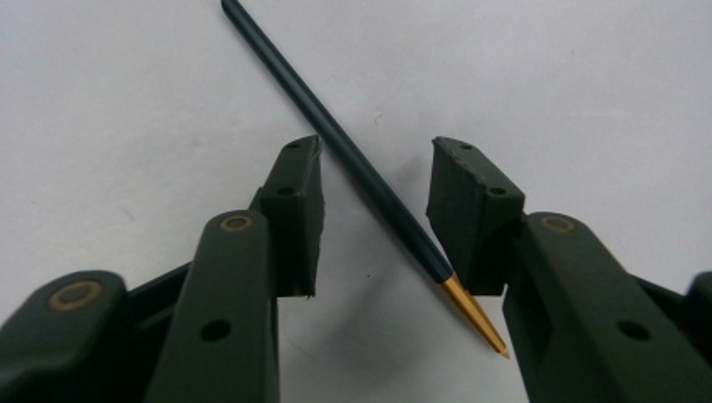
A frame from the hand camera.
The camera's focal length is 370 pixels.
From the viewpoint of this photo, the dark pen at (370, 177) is 0.11 metres away.
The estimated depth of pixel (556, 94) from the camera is 0.12 metres.
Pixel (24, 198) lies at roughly 0.11 metres from the camera.
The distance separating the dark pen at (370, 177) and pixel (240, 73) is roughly 0.05 metres.
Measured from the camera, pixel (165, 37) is 0.10 metres away.
